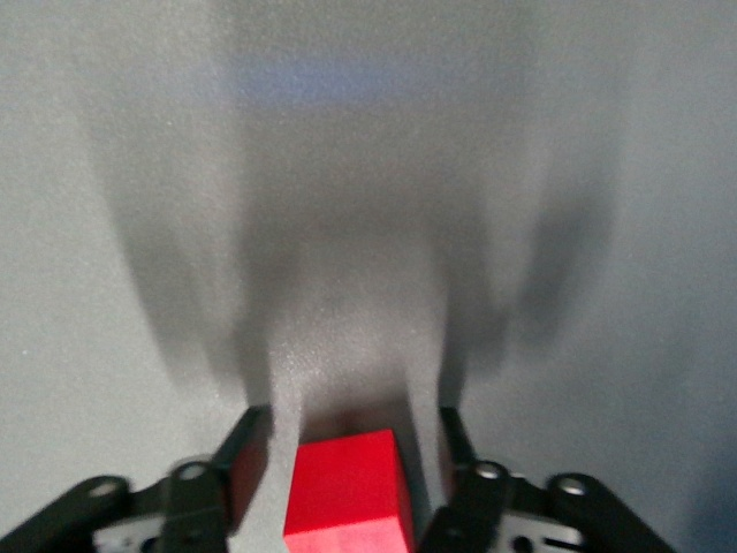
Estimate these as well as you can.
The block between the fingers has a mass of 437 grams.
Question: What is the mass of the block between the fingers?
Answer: 437 grams

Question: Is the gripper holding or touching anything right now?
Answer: A red block sits between the open fingers, but the gripper doesn't appear to be holding it.

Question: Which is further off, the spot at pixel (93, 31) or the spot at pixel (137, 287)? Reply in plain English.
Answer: I'd go with the spot at pixel (137, 287).

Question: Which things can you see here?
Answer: A red block, two black gripper fingers, a grey surface

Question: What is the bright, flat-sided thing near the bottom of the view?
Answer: It is a plain red block shaped like a cube.

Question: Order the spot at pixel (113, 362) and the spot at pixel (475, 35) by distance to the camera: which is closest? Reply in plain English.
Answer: The spot at pixel (475, 35) sits closer.

